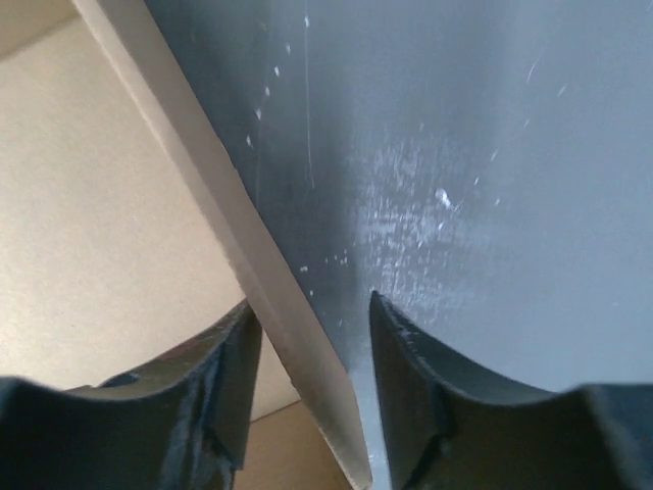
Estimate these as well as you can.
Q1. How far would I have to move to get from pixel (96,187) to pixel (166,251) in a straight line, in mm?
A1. 37 mm

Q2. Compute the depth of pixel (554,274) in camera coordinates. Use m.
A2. That's 0.177 m.

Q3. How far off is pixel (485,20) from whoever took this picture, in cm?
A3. Somewhere near 14.8 cm.

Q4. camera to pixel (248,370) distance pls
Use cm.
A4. Close to 11.9 cm.

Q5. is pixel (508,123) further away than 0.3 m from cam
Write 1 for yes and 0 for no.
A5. 0

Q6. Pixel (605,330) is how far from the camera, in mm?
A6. The camera is 186 mm from pixel (605,330).

